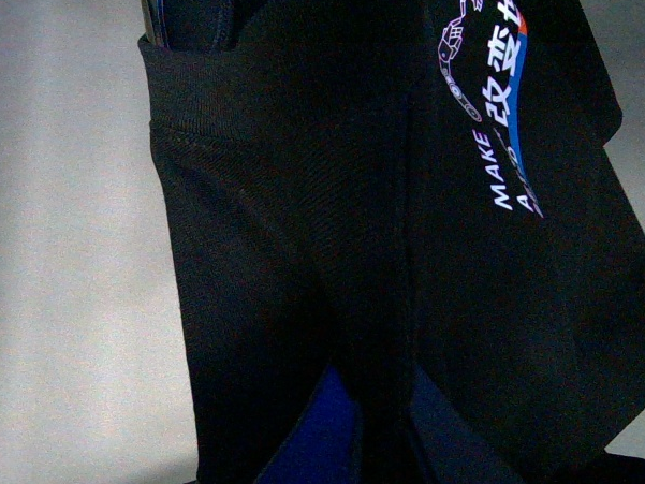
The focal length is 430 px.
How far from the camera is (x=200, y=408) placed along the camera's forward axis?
0.105 metres

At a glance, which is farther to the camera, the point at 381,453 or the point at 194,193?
the point at 194,193

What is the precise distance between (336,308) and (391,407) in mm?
20

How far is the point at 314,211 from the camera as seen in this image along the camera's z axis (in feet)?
0.264

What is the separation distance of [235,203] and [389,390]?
5.8 centimetres

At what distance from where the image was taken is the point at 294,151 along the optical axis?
86 mm

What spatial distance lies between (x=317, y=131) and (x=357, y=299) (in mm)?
33

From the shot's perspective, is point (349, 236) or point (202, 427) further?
point (202, 427)

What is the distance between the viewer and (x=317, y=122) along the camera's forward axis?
82mm

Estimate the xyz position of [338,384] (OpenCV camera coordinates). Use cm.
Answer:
(0.3, 2.5, 7.4)

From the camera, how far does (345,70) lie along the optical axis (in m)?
0.083

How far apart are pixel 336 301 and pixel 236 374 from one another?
0.042m

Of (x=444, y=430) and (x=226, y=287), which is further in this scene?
(x=226, y=287)

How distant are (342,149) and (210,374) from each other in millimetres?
65

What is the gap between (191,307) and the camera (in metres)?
0.109

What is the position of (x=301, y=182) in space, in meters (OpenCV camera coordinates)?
(-0.004, -0.011, 0.084)

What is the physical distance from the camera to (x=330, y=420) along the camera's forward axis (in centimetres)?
6.9

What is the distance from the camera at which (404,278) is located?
0.242 feet

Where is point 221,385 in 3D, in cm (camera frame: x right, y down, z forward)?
(-2.5, 3.6, 10.5)

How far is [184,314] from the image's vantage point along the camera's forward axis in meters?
0.109
